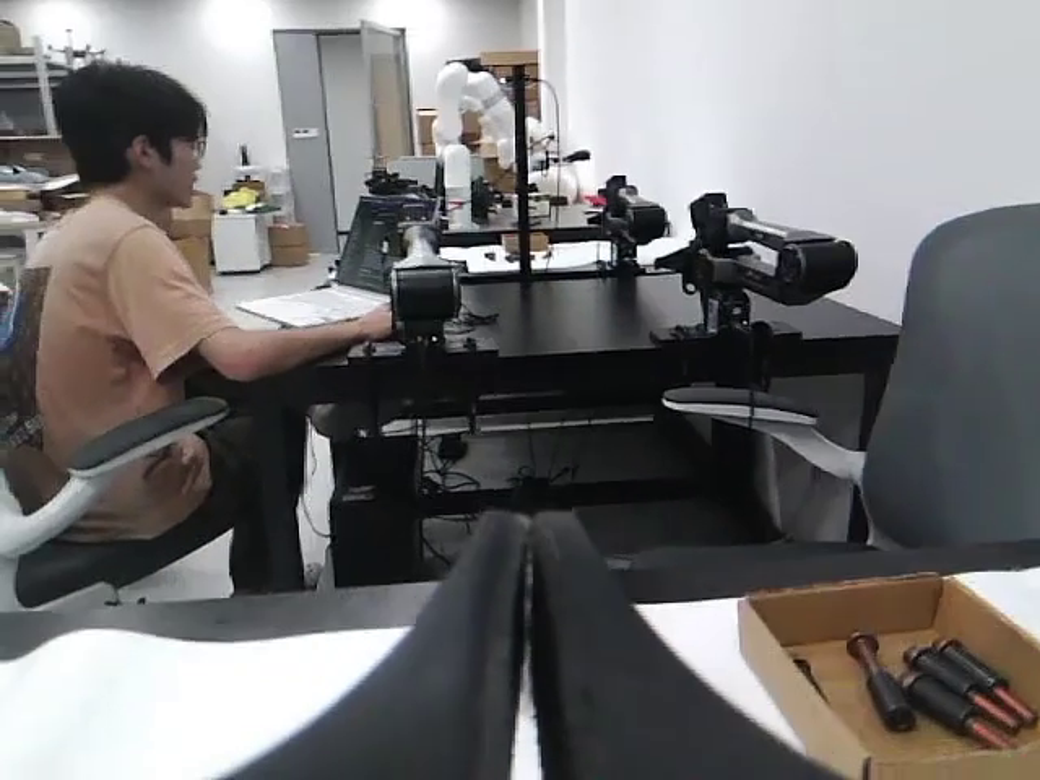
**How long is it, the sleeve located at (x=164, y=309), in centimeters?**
20.0 cm

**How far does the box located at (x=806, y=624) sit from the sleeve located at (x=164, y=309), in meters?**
1.086 m

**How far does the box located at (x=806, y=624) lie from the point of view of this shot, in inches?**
21.4 in

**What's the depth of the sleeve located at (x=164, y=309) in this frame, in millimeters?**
1280 mm

